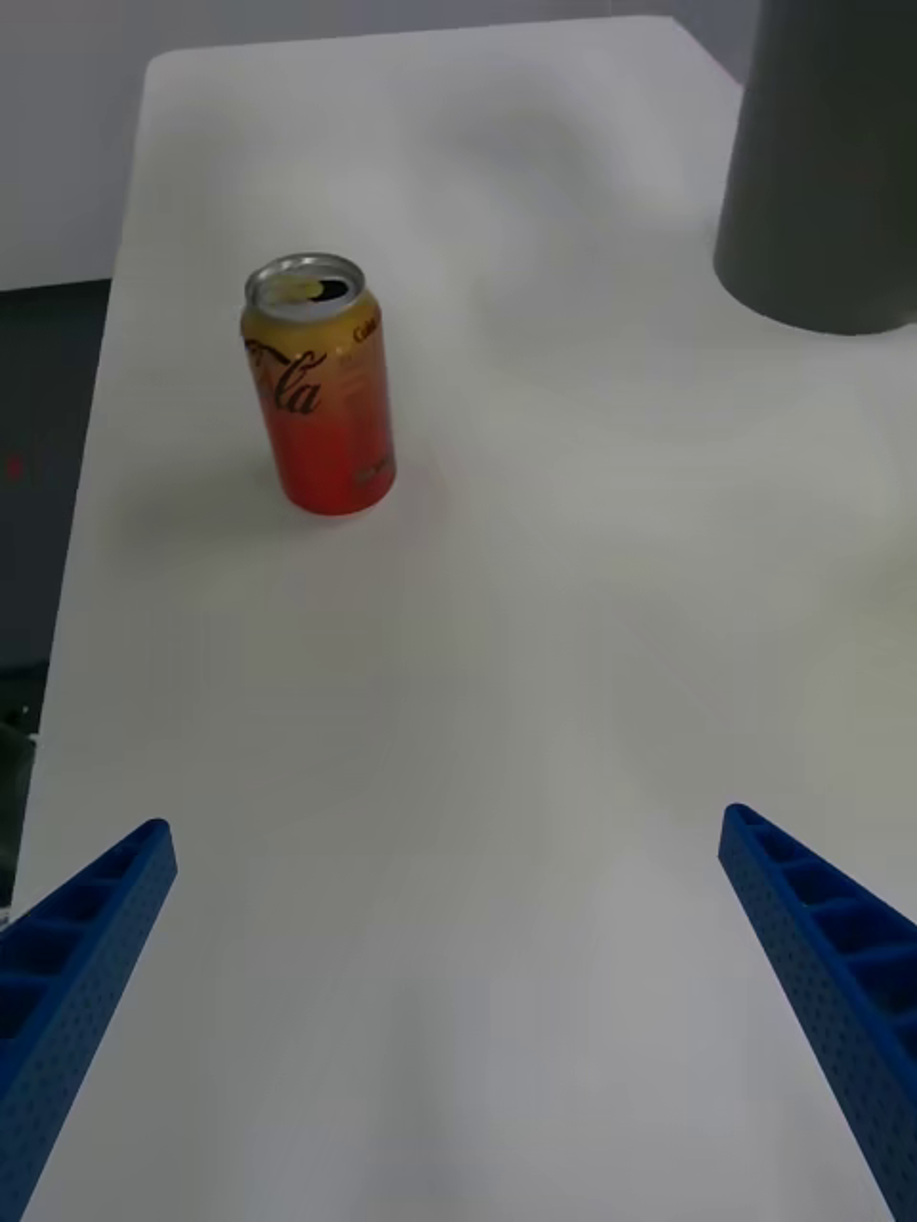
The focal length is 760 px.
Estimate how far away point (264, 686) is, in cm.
34.7
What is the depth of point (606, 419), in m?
0.462
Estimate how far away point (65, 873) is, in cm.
29.5
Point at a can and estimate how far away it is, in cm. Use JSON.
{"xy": [314, 346], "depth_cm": 32.4}
